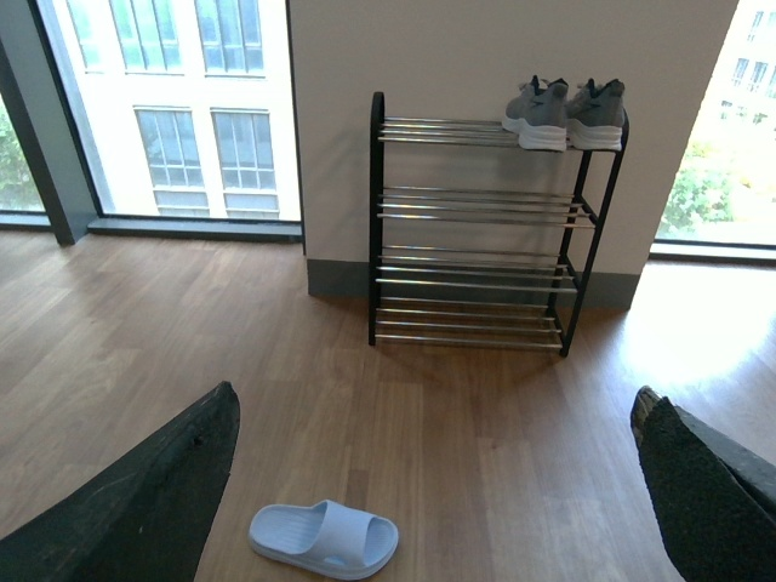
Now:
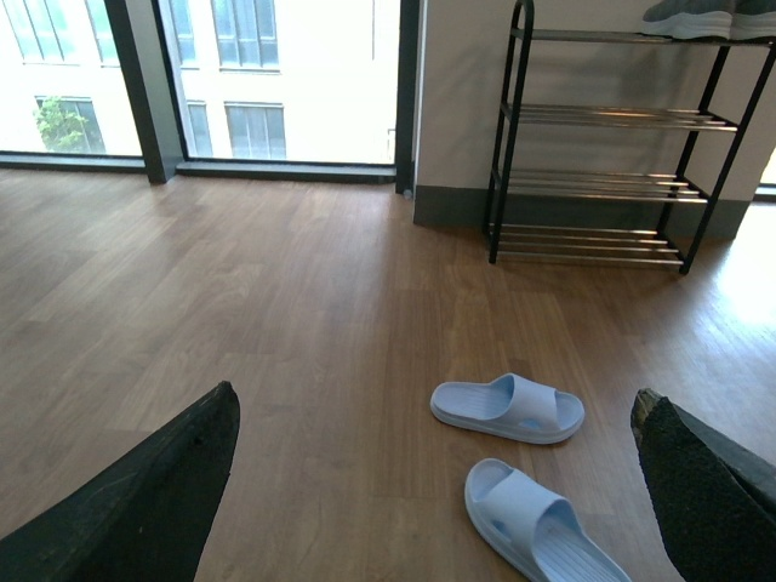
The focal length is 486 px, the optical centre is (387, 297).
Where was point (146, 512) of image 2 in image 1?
on the gripper
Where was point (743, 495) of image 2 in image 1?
on the gripper
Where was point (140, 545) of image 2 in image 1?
on the gripper
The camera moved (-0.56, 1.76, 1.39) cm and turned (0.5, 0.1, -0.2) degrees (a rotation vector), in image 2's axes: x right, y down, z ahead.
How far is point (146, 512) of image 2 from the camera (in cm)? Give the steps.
Match in image 1: it moves with the camera, so can't triangulate
Depth by eye ~ 6.9 cm
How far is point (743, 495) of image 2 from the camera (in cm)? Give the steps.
Match in image 1: it moves with the camera, so can't triangulate
Depth by eye ~ 7.1 cm
